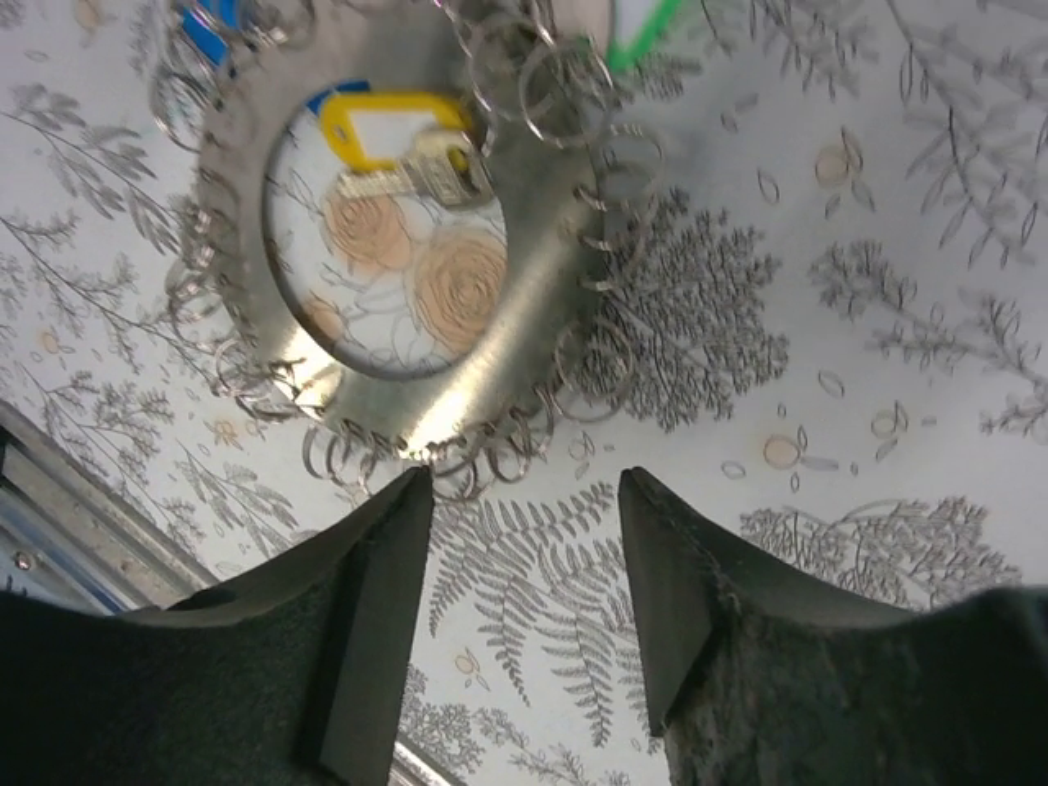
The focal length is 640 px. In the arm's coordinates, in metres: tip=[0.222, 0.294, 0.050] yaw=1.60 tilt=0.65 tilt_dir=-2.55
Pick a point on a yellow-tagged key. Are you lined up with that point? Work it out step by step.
Yellow-tagged key: at (369, 130)
Spot straight below the gripper: (585, 416)
Offset right in the picture ≈ -0.061 m
Offset up in the picture ≈ 0.079 m
Picture right, in the arm's axes = (cos(yaw), sin(yaw)) = (cos(1.60), sin(1.60)) = (-0.029, 1.000)
Picture up, in the arm's axes = (-sin(yaw), cos(yaw)) = (-1.000, -0.029)
Move = offset right × picture right + offset up × picture up = -0.061 × (-0.029, 1.000) + 0.079 × (-1.000, -0.029) = (-0.077, -0.063) m
Goal = tip + move = (0.222, 0.294) + (-0.077, -0.063) = (0.145, 0.231) m
Distance to move = √((-0.077)² + (-0.063)²) = 0.099 m
Lined up (within 0.02 m)? 0.099 ≥ 0.02, so no
